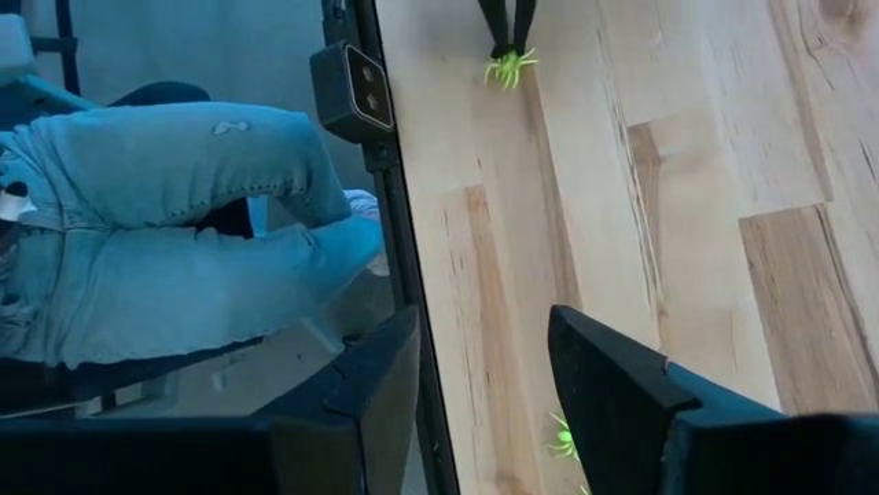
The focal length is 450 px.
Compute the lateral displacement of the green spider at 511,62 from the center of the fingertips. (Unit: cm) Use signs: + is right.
2.8
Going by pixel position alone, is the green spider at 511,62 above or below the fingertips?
above
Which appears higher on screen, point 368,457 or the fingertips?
the fingertips
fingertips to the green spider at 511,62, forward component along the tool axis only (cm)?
20.4
